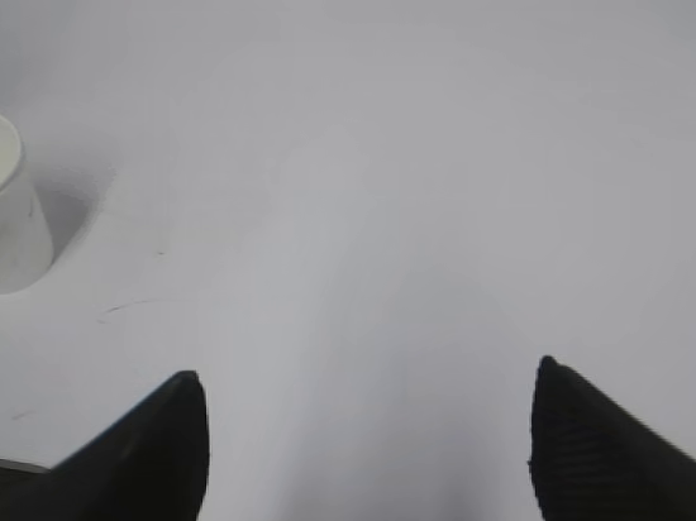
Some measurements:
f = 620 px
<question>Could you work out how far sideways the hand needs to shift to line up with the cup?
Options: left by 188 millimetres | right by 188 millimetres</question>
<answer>left by 188 millimetres</answer>
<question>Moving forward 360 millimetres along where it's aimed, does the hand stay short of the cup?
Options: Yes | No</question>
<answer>No</answer>
